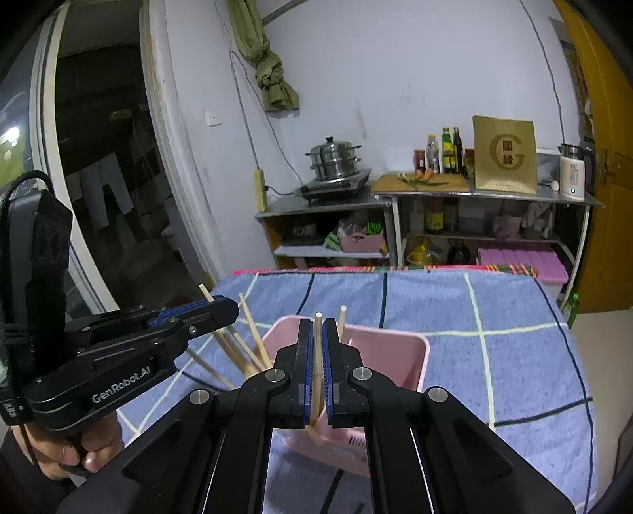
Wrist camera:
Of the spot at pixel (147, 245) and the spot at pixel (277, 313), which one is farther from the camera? The spot at pixel (147, 245)
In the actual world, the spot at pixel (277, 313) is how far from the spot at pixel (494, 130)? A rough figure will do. 39 in
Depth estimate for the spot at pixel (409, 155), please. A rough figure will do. 49 in
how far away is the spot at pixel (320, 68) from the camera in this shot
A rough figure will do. 45 in
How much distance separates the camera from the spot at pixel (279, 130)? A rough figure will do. 57 in
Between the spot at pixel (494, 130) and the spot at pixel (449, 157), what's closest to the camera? The spot at pixel (494, 130)
